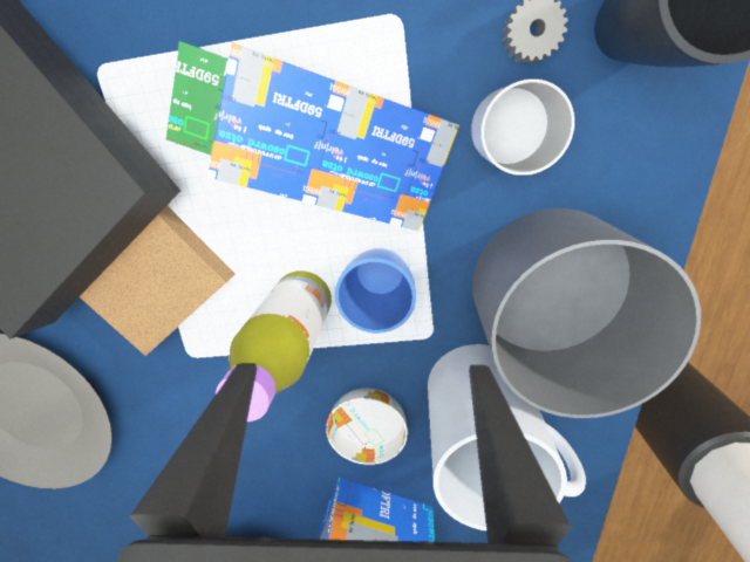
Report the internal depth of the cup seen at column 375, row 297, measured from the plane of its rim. around 5.2 centimetres
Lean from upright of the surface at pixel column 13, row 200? around 81 degrees
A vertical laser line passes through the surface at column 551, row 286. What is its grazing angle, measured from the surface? around 90 degrees
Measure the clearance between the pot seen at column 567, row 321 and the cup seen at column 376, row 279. around 4.8 centimetres
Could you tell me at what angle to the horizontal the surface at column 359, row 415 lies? around 0 degrees
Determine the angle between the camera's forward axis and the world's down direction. around 21 degrees
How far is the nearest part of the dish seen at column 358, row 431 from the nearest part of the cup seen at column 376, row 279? around 8.4 centimetres
